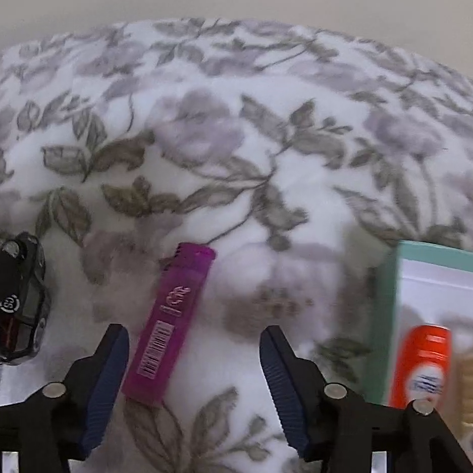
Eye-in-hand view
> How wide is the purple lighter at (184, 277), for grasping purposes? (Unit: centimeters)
1.9 cm
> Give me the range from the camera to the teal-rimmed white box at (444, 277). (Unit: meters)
0.129 m
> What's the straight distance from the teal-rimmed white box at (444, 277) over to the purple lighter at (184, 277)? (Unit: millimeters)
144 mm
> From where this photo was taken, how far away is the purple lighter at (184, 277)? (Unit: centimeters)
14.9 cm
